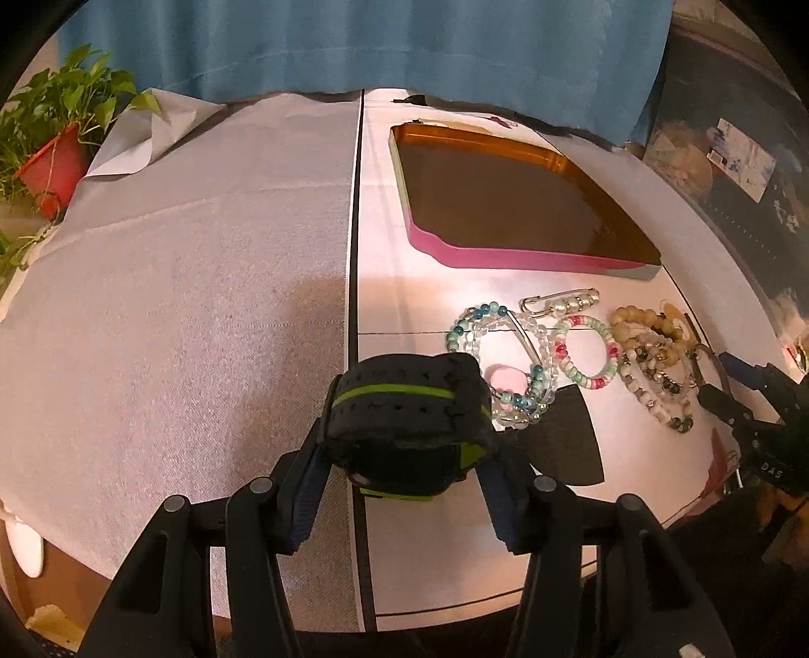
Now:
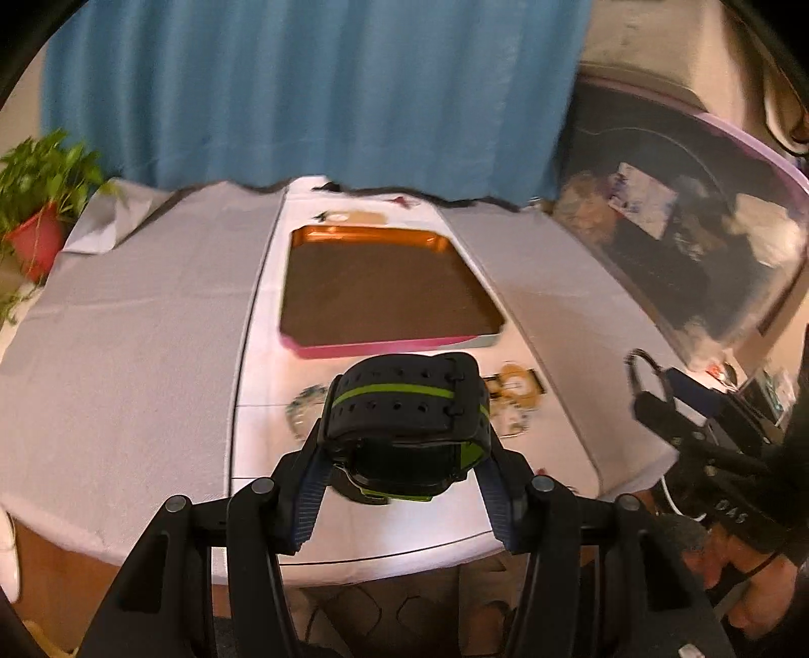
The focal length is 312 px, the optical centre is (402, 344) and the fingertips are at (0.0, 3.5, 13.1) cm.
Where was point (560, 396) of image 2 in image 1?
[711, 347]
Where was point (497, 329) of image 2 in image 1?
[657, 261]
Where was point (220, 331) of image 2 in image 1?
[309, 231]
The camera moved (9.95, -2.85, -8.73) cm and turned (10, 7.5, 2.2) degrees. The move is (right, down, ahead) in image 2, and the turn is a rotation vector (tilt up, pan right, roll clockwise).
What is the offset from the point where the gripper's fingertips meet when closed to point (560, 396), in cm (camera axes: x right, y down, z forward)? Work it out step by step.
Match in image 1: (711, 347)
Lens distortion: too large to triangulate
Depth by eye ≈ 31.0 cm
Right of the camera ≈ 17.5 cm
Down from the camera ≈ 5.8 cm
From the fingertips = (right, down, depth) - fingertips = (17.5, 5.8, 31.0) - (0.0, 3.5, 13.1) = (17.5, 2.3, 17.9) cm
Between the fingers? no
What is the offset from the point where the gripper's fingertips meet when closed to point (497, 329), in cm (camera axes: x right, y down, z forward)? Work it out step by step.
Match in image 1: (657, 261)
Lens distortion: too large to triangulate
Depth by eye ≈ 34.8 cm
Right of the camera ≈ 11.0 cm
Down from the camera ≈ -1.7 cm
From the fingertips = (right, down, depth) - fingertips = (11.0, -1.7, 34.8) - (0.0, 3.5, 13.1) = (11.0, -5.2, 21.7) cm
Between the fingers? no
